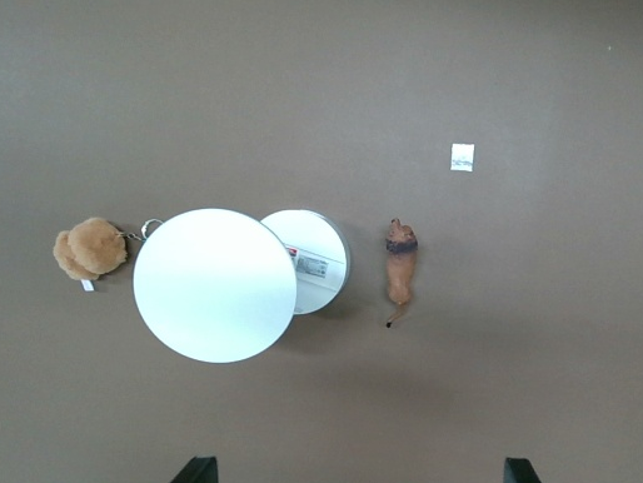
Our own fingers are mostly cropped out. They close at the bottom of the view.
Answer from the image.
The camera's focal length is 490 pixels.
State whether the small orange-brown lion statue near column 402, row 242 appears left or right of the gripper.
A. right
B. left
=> A
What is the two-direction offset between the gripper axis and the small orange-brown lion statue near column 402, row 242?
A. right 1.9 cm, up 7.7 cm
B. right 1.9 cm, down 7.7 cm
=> A
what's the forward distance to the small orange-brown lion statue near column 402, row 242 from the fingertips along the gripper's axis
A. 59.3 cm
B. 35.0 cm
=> B
